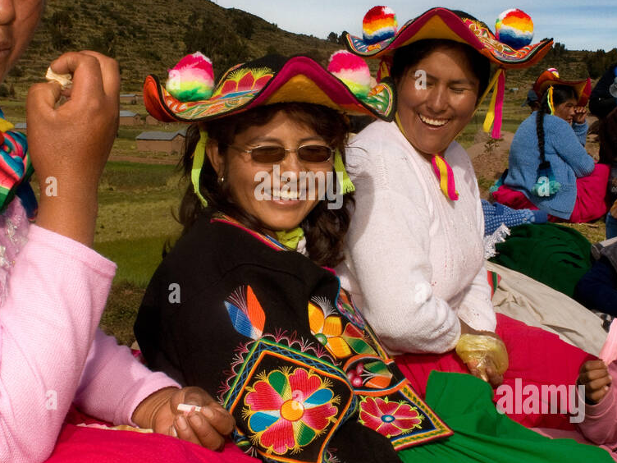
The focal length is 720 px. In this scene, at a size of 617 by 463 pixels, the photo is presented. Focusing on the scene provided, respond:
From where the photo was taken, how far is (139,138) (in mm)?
7270

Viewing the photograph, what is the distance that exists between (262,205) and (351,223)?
1.83ft

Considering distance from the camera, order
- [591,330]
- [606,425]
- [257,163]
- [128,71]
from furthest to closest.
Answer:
[128,71] → [591,330] → [606,425] → [257,163]

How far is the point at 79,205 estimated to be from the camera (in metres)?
1.38

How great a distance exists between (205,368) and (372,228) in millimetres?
1090

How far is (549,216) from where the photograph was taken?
7.51 metres

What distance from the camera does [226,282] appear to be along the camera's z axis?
211 cm

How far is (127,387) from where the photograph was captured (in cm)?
188

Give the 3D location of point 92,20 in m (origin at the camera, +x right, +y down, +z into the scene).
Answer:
(-5.54, -5.41, 18.27)

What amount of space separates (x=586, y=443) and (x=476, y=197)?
1.41 metres

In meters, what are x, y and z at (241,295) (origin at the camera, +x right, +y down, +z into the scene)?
(-0.19, 0.18, 2.08)

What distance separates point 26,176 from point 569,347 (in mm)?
2536

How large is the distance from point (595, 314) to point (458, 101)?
75.1 inches

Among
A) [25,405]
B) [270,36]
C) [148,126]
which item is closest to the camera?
[25,405]

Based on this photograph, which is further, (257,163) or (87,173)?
(257,163)

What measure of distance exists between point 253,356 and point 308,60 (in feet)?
3.12

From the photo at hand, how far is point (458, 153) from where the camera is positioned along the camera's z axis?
12.1 ft

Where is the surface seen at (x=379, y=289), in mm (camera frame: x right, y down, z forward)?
(274, 224, 2787)

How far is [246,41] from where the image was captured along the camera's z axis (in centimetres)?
1939

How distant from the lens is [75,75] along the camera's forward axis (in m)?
1.40

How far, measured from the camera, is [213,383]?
198 cm

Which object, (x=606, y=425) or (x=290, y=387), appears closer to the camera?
(x=290, y=387)

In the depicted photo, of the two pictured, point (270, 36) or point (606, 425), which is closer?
point (606, 425)
